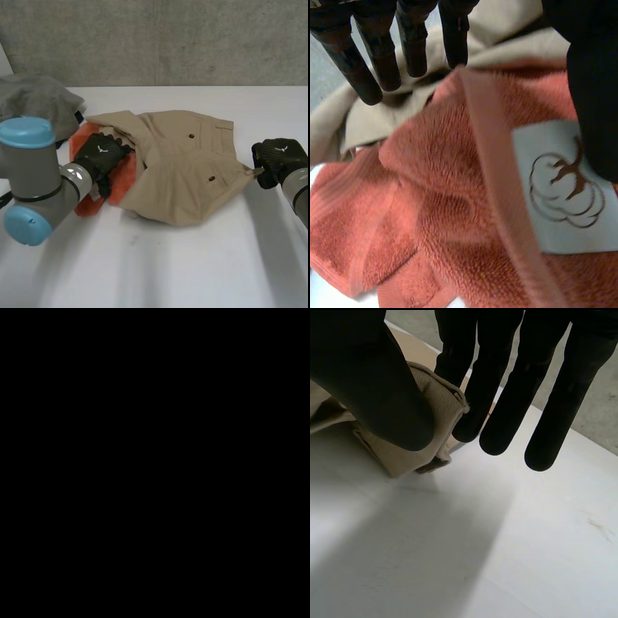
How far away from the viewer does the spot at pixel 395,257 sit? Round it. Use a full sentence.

The z-distance from the camera to the spot at pixel 395,257 is 18 cm.

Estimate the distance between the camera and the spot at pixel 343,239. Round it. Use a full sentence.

The scene depth at the spot at pixel 343,239 is 20 cm.

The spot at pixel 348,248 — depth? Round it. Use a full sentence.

The spot at pixel 348,248 appears at a camera distance of 20 cm.

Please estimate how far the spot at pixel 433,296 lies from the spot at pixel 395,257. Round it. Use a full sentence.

The straight-line distance between the spot at pixel 433,296 and the spot at pixel 395,257 is 4 cm.

